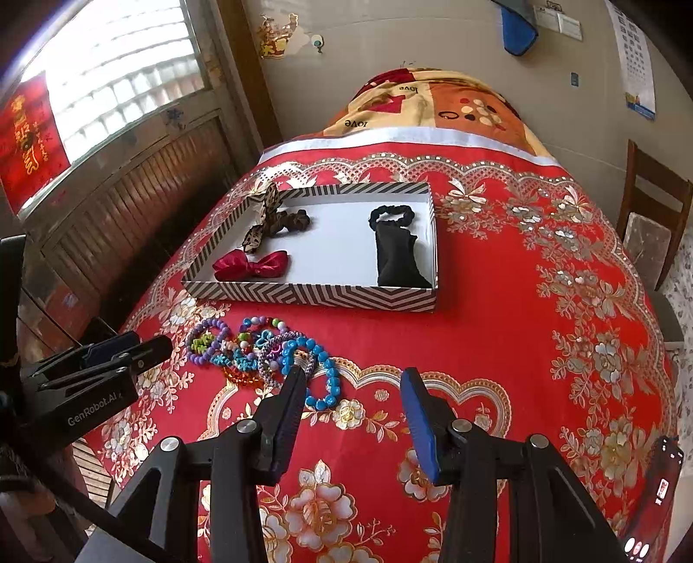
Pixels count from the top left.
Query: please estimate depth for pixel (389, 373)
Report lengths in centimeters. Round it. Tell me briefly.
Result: Roughly 23 centimeters.
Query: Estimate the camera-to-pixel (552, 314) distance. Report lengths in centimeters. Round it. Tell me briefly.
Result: Depth: 23 centimeters.
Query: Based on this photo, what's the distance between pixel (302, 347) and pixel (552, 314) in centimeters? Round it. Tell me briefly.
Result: Around 27 centimeters.
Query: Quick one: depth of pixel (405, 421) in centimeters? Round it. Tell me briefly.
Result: 20 centimeters.
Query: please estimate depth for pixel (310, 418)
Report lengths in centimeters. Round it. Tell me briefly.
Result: Estimated at 22 centimeters.
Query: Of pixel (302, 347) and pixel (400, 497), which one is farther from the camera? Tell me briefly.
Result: Pixel (302, 347) is the more distant one.
